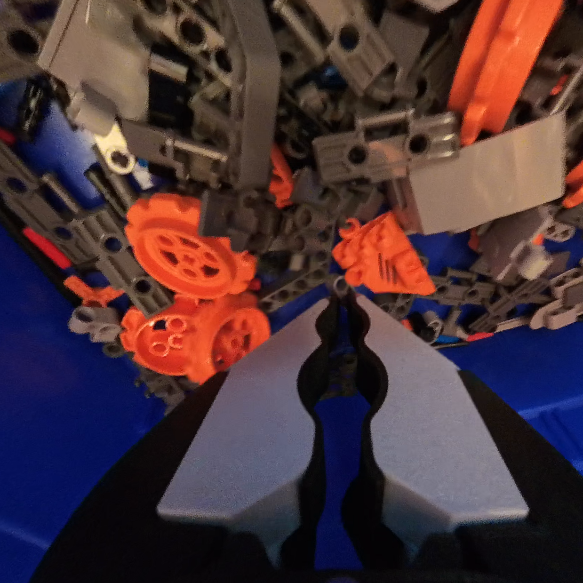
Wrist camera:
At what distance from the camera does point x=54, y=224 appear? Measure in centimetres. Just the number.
13
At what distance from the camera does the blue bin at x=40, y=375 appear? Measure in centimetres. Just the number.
13
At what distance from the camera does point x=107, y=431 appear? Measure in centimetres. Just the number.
15
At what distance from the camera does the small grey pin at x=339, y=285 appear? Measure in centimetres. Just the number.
15
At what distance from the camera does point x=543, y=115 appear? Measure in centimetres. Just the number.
10
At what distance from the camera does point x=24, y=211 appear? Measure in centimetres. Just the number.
13
